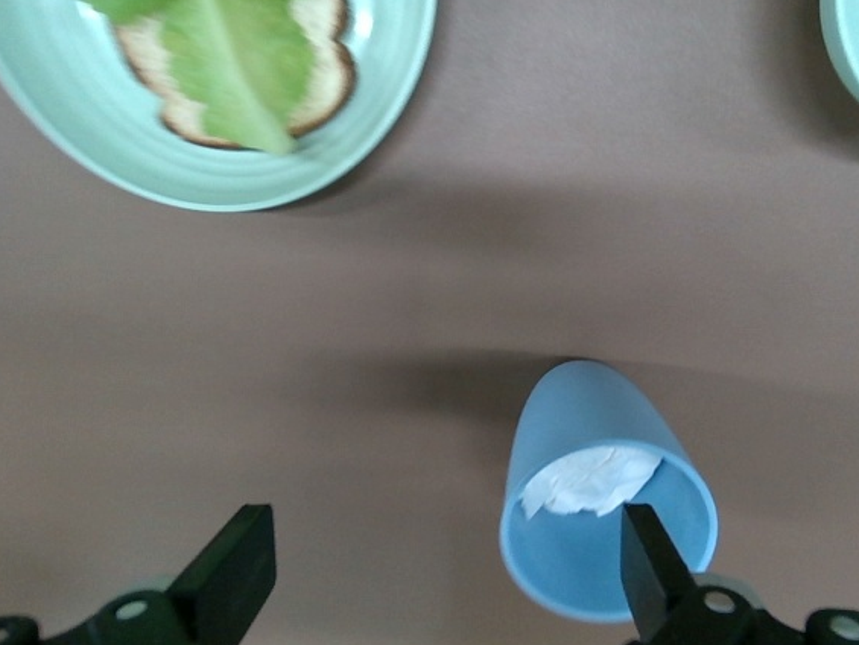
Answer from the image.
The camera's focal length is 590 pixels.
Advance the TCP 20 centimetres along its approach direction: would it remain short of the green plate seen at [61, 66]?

no

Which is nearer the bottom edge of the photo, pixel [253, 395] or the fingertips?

the fingertips

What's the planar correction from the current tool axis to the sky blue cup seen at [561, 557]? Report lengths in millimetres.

43 millimetres right; 60 millimetres down

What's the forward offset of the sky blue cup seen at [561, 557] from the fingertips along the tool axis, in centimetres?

roughly 9 centimetres

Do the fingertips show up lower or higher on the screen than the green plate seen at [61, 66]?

lower

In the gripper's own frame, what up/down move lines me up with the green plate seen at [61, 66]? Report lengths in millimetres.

156 millimetres up

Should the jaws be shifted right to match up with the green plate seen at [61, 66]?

no

